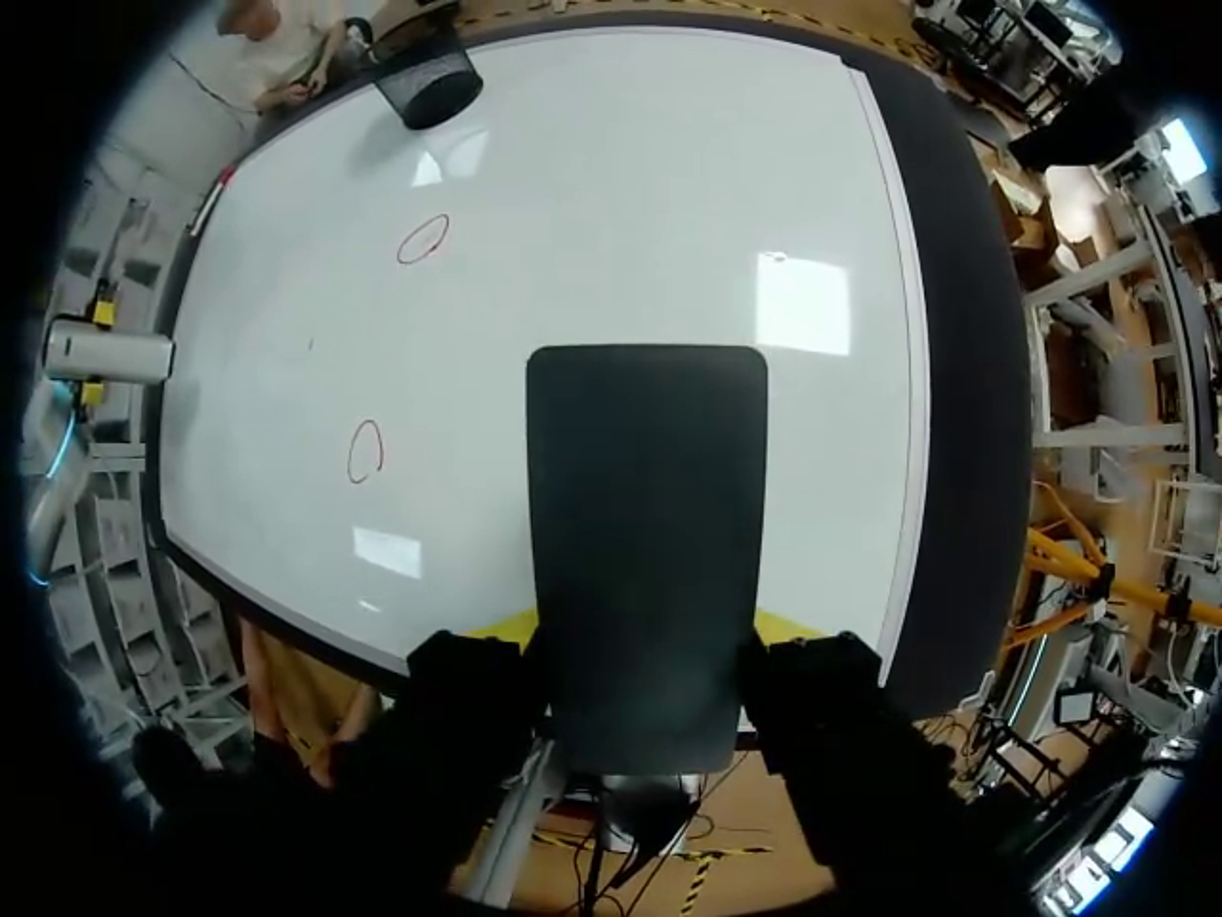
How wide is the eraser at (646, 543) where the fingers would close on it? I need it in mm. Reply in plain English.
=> The width of the eraser at (646, 543) is 50 mm.
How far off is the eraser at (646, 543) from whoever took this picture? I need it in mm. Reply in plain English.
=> By my estimate, the eraser at (646, 543) is 84 mm from the camera.
